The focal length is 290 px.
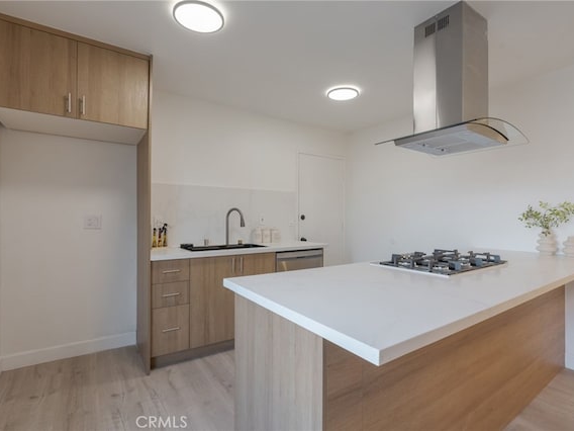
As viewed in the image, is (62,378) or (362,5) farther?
(62,378)

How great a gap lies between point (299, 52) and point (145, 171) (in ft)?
4.95

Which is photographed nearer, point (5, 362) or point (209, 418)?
point (209, 418)

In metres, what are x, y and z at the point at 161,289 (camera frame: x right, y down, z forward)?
(-0.98, 0.58, 2.25)

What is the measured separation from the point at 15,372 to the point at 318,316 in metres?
2.61

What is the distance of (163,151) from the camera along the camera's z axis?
9.20 feet

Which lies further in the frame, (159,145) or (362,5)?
(159,145)

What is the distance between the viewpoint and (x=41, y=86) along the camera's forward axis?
1827mm

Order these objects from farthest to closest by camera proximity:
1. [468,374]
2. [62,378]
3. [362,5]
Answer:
[62,378] > [362,5] > [468,374]

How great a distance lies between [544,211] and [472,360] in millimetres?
1764

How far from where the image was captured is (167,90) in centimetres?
280

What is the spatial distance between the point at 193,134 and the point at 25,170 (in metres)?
1.41

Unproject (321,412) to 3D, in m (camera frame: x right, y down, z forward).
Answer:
(0.11, 0.61, 0.90)

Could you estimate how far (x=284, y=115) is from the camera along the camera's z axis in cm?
353

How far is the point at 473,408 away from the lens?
1.46 metres

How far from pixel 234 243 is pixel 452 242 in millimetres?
2315

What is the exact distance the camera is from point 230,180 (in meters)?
3.25

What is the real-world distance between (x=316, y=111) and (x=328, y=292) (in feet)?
8.91

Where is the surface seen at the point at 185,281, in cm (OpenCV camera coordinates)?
(-83, 54, 236)

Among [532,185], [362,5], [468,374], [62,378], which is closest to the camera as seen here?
[468,374]

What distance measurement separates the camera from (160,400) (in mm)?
1862

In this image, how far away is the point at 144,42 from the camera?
2037mm

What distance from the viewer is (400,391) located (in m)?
1.13
